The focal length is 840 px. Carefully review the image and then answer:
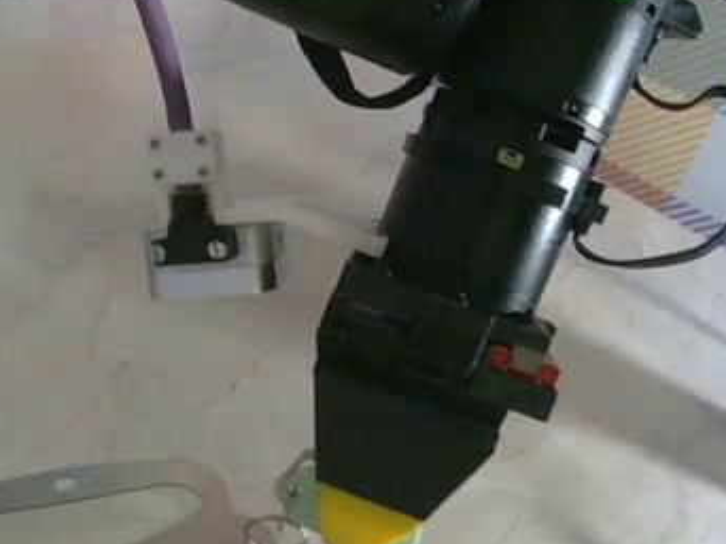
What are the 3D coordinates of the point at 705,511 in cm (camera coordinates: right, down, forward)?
(17.8, 12.4, 43.3)

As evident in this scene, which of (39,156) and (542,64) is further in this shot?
(39,156)

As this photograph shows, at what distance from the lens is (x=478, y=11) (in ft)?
0.745

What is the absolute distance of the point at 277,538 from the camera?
1.149 ft

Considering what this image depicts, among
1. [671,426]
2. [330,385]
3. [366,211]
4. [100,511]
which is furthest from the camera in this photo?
[366,211]

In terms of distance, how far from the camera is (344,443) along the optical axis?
251mm

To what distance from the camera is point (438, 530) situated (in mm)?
377

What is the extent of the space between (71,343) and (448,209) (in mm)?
243

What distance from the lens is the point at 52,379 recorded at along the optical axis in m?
0.387

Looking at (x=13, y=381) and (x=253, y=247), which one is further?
(x=13, y=381)

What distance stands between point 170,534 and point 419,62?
0.218 metres

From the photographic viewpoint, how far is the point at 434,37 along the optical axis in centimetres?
22.0

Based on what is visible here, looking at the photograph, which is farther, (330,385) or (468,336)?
(330,385)

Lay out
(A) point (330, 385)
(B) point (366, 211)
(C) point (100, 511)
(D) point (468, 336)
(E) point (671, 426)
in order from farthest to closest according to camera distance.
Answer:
1. (B) point (366, 211)
2. (E) point (671, 426)
3. (C) point (100, 511)
4. (A) point (330, 385)
5. (D) point (468, 336)

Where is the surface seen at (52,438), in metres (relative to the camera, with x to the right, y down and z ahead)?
(-0.135, 0.072, 0.360)

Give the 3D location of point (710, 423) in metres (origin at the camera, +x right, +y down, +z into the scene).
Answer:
(0.206, 0.090, 0.494)

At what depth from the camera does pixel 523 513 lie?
399 mm

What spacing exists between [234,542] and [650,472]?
0.231 m

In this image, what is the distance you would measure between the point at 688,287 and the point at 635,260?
4.7 cm

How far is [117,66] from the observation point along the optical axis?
0.663 m

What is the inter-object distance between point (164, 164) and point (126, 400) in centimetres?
18.1

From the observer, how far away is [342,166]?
629 mm

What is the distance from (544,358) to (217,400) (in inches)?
8.54
